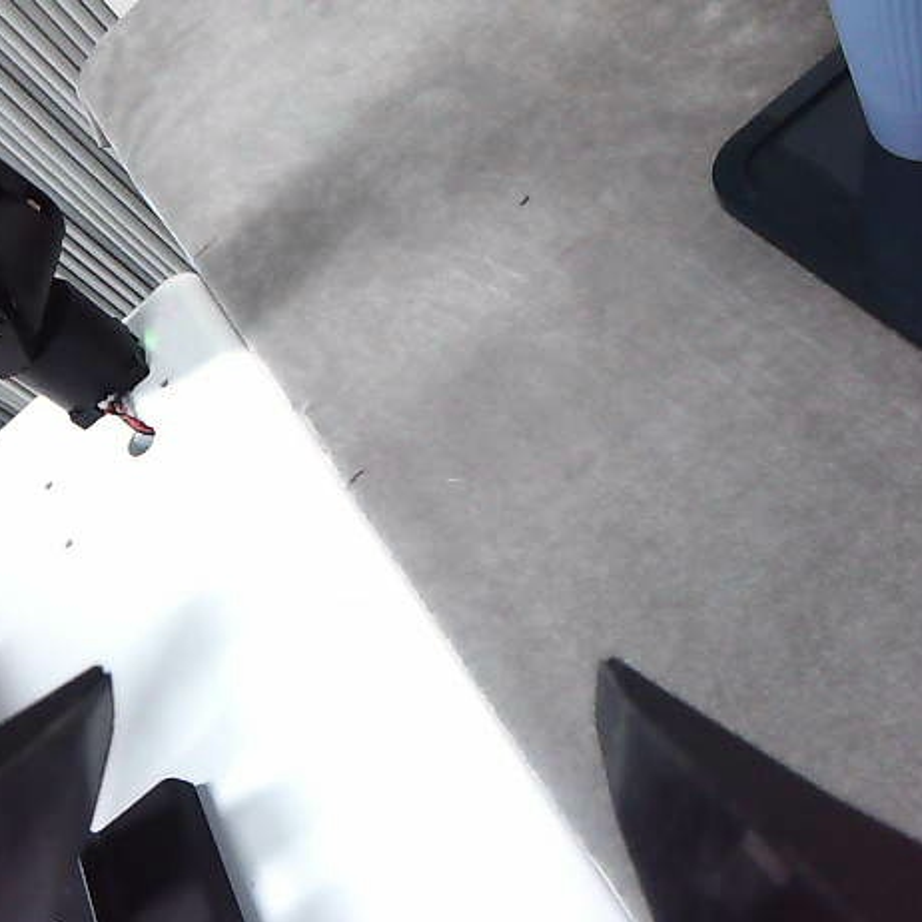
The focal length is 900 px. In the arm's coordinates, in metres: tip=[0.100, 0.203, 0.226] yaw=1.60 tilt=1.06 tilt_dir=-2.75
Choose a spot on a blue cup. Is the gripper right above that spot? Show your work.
Blue cup: at (907, 48)
Going straight down, the gripper lands at: (719, 897)
Offset right in the picture ≈ 0.124 m
Offset up in the picture ≈ 0.226 m
Picture right, in the arm's axes = (cos(yaw), sin(yaw)) = (cos(1.60), sin(1.60)) = (-0.029, 1.000)
Picture up, in the arm's axes = (-sin(yaw), cos(yaw)) = (-1.000, -0.029)
Move = offset right × picture right + offset up × picture up = 0.124 × (-0.029, 1.000) + 0.226 × (-1.000, -0.029) = (-0.230, 0.117) m
Target = tip + move = (0.100, 0.203) + (-0.230, 0.117) = (-0.130, 0.320) m
Length of the move = √((-0.230)² + 0.117²) = 0.258 m
Lined up (within 0.02 m)? 0.258 ≥ 0.02, so no
